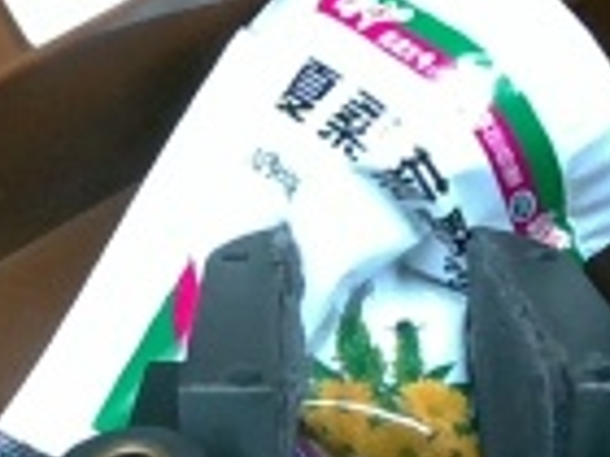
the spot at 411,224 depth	3.7 in
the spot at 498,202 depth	3.7 in
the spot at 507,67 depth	3.7 in
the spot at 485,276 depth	3.6 in
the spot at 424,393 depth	3.8 in
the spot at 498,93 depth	3.6 in
